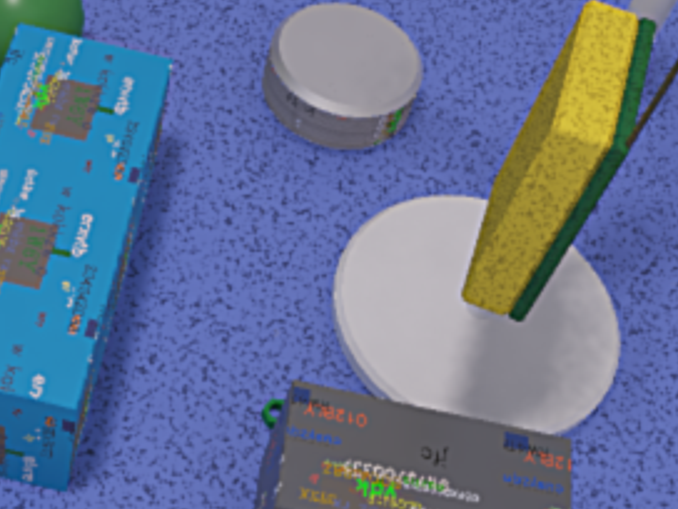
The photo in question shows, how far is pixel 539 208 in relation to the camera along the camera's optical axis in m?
0.472

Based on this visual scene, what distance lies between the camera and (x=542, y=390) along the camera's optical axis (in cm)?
65.4

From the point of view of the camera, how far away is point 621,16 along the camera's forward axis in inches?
18.91

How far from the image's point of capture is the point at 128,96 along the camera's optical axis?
0.620 meters

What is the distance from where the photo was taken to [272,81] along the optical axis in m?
0.723

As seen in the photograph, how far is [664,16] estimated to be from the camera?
0.510 meters

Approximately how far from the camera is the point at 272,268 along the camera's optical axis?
2.224 ft

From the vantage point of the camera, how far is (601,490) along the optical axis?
2.115 feet

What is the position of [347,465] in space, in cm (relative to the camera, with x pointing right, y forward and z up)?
(0.3, 53.2, -8.5)

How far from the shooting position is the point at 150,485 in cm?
59.1
